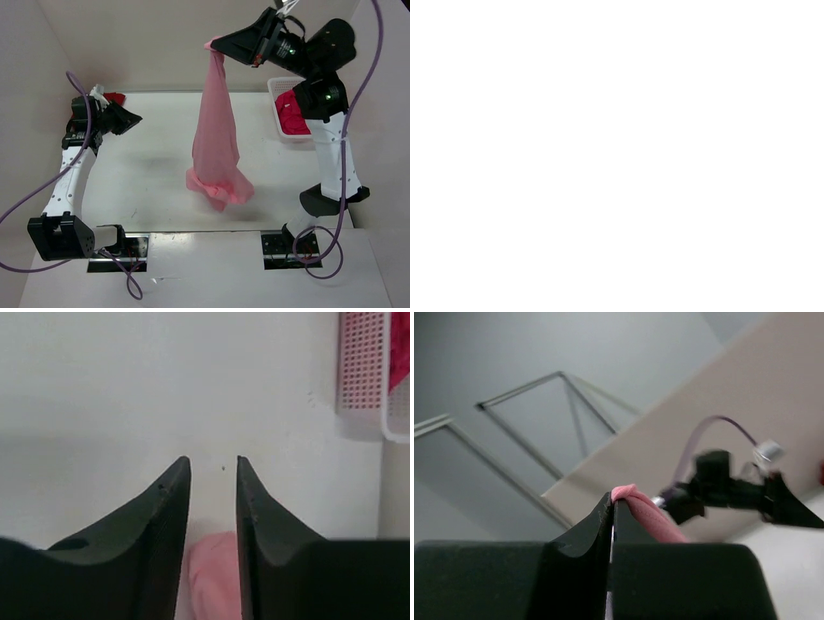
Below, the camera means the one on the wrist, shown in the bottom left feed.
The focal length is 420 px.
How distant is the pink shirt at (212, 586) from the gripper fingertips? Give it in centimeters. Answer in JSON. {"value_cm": 35.2}
